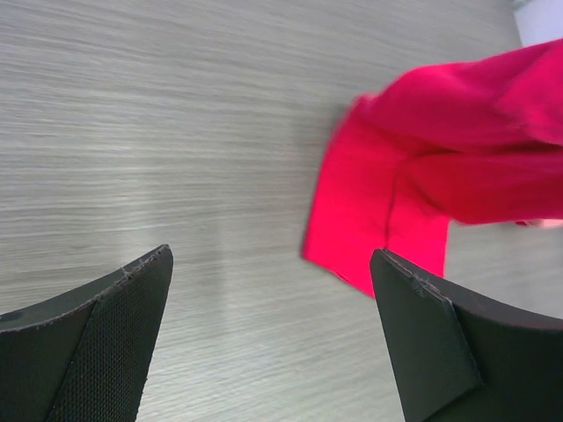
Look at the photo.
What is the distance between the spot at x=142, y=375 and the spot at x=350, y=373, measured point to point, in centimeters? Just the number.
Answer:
27.7
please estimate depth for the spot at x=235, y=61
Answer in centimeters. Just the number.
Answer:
35.9
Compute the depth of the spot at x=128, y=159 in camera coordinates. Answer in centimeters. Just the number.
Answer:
29.0
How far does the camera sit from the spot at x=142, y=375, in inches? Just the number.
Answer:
4.5
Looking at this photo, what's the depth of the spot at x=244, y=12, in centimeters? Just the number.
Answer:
37.8
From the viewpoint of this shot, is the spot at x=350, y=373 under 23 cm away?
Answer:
No.
